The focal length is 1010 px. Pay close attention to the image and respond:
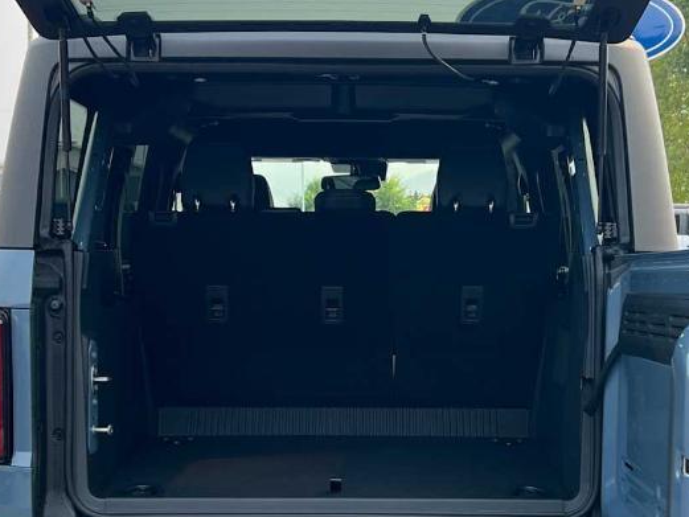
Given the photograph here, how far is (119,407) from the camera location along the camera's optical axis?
3.21 m

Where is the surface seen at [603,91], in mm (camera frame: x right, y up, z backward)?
(672, 430, -2640)

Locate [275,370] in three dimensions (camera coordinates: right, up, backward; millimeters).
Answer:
(-268, -440, -3964)

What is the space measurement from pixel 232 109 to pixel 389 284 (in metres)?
0.87

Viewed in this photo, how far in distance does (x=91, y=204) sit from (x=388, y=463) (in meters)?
1.24

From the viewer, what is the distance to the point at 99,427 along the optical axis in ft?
9.37

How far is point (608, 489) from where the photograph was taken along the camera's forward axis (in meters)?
2.48

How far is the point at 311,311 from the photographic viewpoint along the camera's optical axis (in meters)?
3.92

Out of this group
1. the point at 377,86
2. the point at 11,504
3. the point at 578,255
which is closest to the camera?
the point at 11,504

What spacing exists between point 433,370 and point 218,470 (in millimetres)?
1037

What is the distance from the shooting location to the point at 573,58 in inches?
106

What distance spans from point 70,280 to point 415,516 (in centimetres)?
107

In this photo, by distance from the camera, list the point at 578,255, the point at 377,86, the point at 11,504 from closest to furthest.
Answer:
the point at 11,504, the point at 578,255, the point at 377,86

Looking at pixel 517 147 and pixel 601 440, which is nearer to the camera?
pixel 601 440

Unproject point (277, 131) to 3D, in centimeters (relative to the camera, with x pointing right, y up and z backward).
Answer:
(-27, 52, -429)

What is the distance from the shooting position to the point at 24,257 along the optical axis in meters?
2.59

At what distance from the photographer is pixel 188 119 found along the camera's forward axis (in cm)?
369

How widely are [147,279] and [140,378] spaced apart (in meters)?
0.36

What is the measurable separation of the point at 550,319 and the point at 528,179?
33.3 inches

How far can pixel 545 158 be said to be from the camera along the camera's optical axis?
3.65m

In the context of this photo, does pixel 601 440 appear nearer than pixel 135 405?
Yes

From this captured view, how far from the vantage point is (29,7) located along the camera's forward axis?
2.58m

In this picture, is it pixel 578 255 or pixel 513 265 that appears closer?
pixel 578 255
